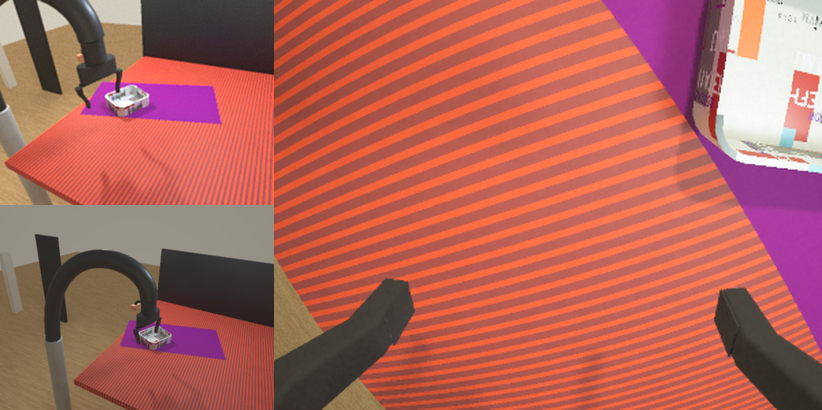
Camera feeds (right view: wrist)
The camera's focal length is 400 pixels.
The gap from the gripper tips to the tray is around 8.5 inches.
